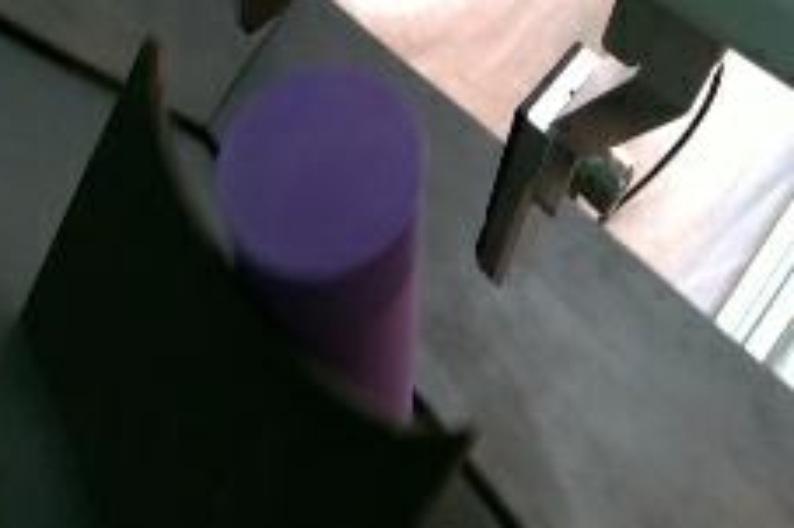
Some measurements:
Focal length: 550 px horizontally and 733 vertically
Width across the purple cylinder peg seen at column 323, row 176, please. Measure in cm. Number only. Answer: 4.2
